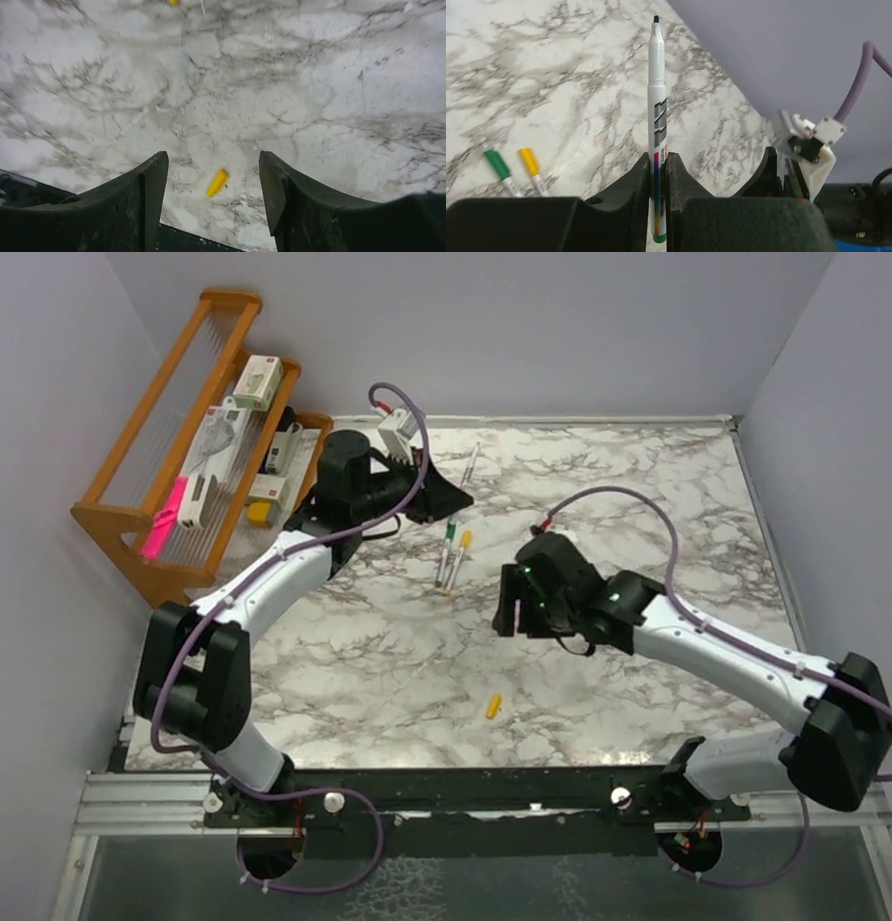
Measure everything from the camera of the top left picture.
Still short of the loose yellow-orange cap at [217, 182] after the jaws advance 3 cm straight ahead? (yes/no)
Answer: Yes
